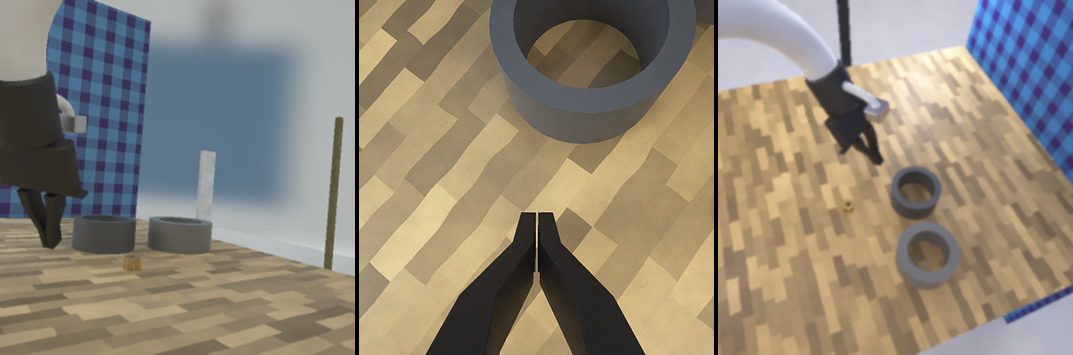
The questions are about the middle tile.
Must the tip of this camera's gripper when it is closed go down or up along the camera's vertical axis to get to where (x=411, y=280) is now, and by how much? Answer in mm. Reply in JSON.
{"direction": "down", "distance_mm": 33}

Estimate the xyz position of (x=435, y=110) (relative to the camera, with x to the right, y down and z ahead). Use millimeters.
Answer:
(-67, -45, 188)

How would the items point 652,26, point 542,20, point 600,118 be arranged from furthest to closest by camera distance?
1. point 542,20
2. point 652,26
3. point 600,118

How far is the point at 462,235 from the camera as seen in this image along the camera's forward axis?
172 millimetres

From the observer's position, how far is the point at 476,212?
0.174 meters

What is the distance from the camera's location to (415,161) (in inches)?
7.19

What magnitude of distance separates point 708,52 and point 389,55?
0.704 feet

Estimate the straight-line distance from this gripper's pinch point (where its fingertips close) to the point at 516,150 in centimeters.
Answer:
5.6

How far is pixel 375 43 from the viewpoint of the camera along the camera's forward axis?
0.201 metres

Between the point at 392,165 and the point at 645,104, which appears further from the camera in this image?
the point at 392,165

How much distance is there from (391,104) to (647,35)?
16.9 centimetres

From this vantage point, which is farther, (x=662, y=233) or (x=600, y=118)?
(x=662, y=233)

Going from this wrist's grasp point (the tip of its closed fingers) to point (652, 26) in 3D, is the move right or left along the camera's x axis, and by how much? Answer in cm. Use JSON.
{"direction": "right", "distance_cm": 6.4}

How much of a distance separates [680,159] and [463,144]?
13.5 cm

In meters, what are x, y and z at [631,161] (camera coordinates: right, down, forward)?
(0.058, -0.010, 0.172)

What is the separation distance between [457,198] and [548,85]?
90 millimetres

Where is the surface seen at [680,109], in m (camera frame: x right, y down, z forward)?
(0.090, -0.042, 0.176)

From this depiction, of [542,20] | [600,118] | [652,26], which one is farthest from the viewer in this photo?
[542,20]

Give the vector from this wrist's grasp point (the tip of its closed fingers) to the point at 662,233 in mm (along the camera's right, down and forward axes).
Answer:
(73, 4, 14)

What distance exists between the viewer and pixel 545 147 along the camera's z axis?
17.8 cm

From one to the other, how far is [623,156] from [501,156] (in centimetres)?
7.5

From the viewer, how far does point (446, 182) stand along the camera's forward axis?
0.586 feet

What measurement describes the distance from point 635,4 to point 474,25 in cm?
10.7

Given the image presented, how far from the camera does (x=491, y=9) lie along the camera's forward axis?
14.3cm

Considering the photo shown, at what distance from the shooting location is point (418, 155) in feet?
0.601

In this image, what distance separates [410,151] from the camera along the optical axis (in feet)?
0.604
